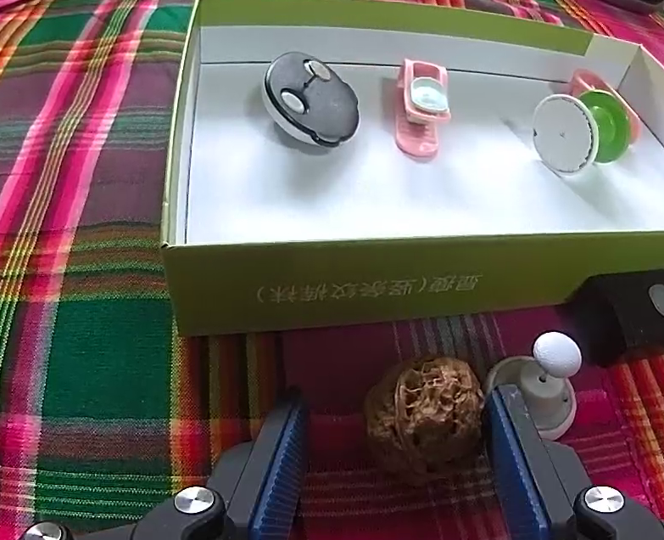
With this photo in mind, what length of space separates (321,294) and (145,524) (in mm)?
72

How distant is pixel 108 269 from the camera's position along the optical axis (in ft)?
0.49

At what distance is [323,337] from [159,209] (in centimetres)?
7.0

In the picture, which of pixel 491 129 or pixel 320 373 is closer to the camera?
pixel 320 373

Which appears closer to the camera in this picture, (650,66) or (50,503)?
(50,503)

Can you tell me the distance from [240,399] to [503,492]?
69mm

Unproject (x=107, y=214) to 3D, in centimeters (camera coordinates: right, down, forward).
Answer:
(-7.5, -1.8, 16.2)

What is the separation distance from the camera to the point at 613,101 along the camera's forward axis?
19.2 centimetres

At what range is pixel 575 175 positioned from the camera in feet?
0.67

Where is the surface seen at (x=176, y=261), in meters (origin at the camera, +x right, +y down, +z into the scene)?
(-0.034, -0.002, 0.112)

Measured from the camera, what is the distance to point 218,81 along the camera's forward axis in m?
0.21

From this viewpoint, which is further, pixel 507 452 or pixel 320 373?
pixel 320 373

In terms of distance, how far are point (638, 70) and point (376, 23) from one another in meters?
0.15

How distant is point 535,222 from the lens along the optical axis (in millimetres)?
182

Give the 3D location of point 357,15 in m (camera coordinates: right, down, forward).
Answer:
(0.009, -0.114, 0.215)

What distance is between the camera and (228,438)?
0.12 meters

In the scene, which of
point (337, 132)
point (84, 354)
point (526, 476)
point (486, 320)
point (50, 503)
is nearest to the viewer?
point (526, 476)

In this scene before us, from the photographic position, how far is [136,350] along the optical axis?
13.5cm

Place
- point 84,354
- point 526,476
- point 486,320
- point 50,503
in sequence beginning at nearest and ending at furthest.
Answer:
1. point 526,476
2. point 50,503
3. point 84,354
4. point 486,320

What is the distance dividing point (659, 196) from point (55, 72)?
29.1cm

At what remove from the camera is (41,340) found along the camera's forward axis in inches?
5.22

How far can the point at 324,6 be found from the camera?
21.0cm

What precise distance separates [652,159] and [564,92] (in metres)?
0.06
